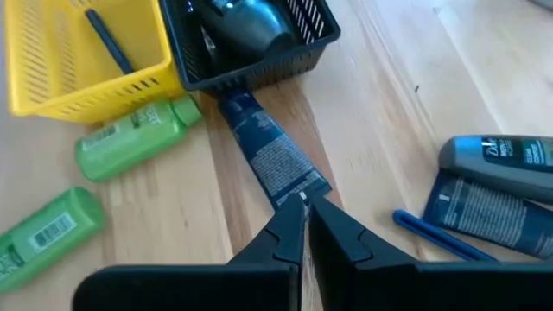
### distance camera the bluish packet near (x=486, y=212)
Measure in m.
0.186 m.

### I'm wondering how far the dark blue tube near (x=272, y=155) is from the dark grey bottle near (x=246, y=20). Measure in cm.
10.4 cm.

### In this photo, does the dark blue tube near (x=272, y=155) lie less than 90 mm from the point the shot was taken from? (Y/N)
N.

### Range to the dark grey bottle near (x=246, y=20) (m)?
0.209 m.

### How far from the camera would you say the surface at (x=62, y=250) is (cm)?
19.6 cm.

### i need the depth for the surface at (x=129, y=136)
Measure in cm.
20.9 cm.

